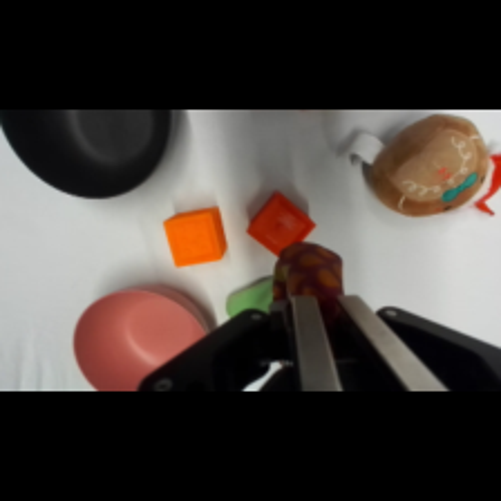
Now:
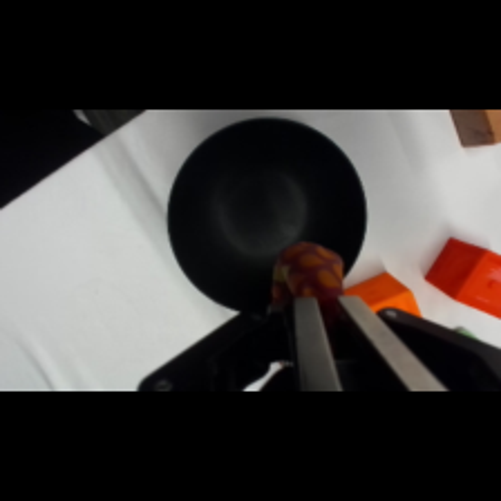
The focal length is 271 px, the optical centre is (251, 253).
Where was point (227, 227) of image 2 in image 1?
[81, 121]
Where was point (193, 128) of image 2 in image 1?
out of view
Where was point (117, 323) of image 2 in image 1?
out of view
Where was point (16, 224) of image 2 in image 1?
out of view
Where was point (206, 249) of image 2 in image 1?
[50, 131]
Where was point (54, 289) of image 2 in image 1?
out of view
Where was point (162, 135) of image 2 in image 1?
out of view
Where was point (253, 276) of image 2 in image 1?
[93, 172]
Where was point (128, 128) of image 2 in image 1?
out of view
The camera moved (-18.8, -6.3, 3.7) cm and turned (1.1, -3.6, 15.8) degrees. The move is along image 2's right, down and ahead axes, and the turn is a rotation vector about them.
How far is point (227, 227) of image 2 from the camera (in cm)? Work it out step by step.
In image 1: (81, 121)
Lens distortion: small
Corrected for the turn = (81, 121) rotated by (-1.1, 3.6, -15.8) degrees = (78, 179)
Parallax in x = 78 - 227 = -149 px
Pixels from centre = 78 - 251 = -173 px
Depth = (focal length × move right - pixels from centre × move ahead) / parallax = (271 × (-18.8) - (-173) × 3.7) / (-149) = (-5094.8 - (-640.1)) / (-149) = -4454.7 / (-149) = 29.9 cm
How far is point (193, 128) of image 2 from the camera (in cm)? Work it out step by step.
In image 1: out of view, so can't triangulate
Estimated depth ≈ 27.7 cm
